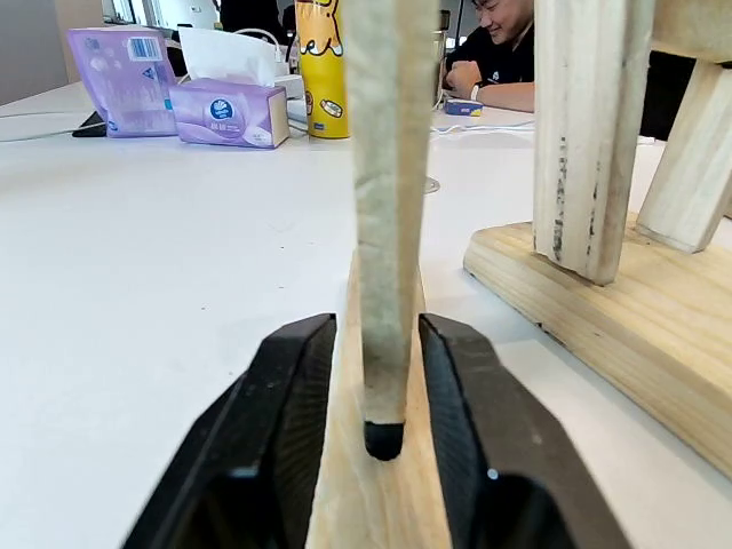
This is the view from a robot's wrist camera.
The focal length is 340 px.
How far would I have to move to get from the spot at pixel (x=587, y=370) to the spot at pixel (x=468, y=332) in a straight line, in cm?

I'd say 9.9 centimetres.

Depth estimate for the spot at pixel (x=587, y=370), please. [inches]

Maybe 5.9 inches.

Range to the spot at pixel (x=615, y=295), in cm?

It's roughly 15.5 centimetres from the lens.

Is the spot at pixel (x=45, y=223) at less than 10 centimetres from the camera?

No.

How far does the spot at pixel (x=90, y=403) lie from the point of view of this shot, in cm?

It's 12.4 centimetres away.

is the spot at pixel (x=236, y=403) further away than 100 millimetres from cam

No.

